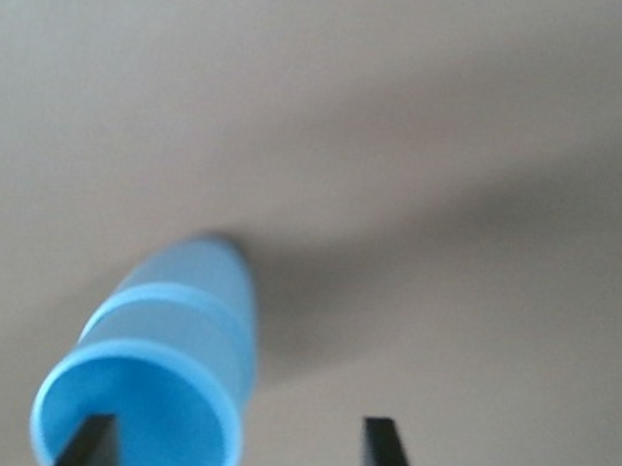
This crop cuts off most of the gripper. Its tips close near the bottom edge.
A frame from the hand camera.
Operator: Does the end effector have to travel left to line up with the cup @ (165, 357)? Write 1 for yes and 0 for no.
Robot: 1
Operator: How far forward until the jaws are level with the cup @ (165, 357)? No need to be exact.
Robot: About 3 inches
